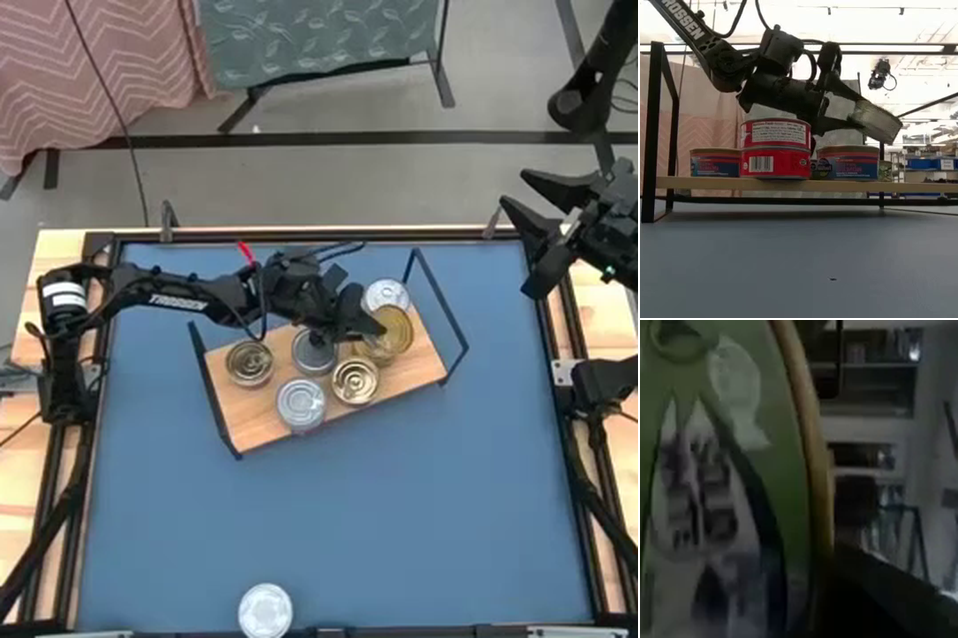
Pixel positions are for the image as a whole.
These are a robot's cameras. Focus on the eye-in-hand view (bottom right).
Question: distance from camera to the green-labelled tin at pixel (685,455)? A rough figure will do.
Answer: 8 centimeters

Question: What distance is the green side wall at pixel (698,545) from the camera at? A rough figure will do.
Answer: 8 centimeters

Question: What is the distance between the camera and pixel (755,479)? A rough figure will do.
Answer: 8 centimeters

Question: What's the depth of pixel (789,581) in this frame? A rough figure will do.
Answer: 9 centimeters

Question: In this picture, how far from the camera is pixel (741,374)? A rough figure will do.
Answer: 8 centimeters

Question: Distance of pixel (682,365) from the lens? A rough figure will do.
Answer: 8 centimeters

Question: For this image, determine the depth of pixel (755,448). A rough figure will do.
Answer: 8 centimeters

